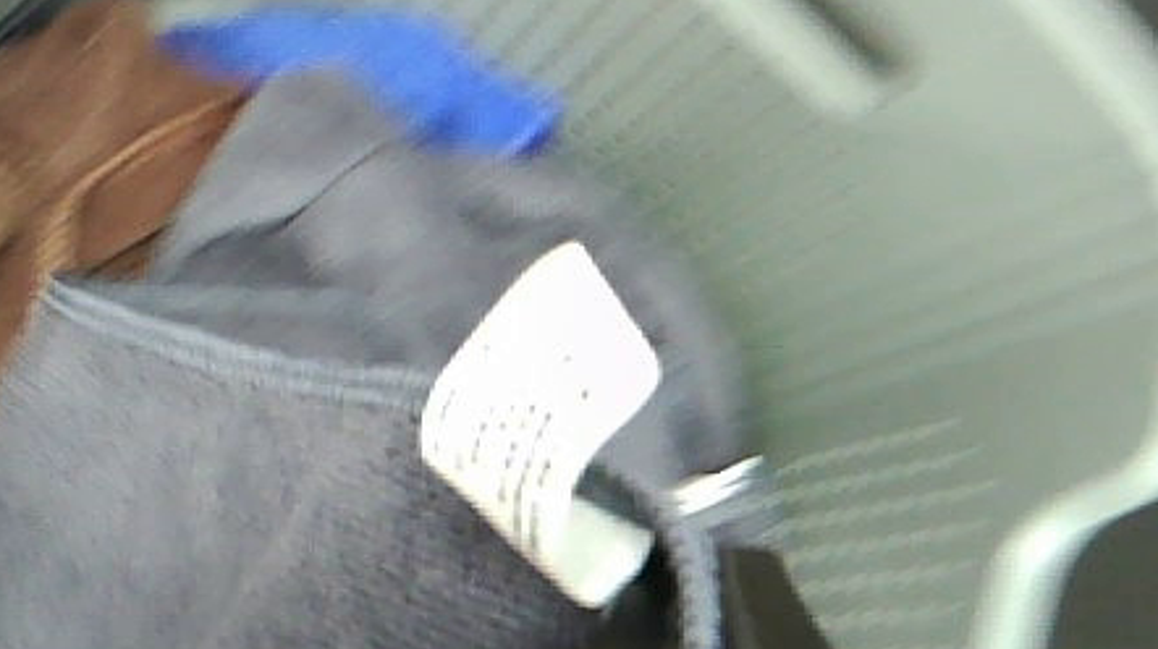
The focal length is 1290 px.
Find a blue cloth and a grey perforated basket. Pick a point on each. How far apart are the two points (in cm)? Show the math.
Blue cloth: pixel (451, 100), depth ≈ 36.3 cm
Grey perforated basket: pixel (941, 179), depth ≈ 33.4 cm
Gap across the image ≈ 13.4 cm
Depth gap = 36.3 - 33.4 = 2.9 cm
Total distance = √(gap across the image² + depth gap²) = √(13.4² + 2.9²) = 13.7 cm
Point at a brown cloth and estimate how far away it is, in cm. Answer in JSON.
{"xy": [51, 153], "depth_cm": 28.5}
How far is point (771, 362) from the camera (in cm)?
40.8
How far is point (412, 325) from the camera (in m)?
0.320
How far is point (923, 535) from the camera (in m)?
0.320
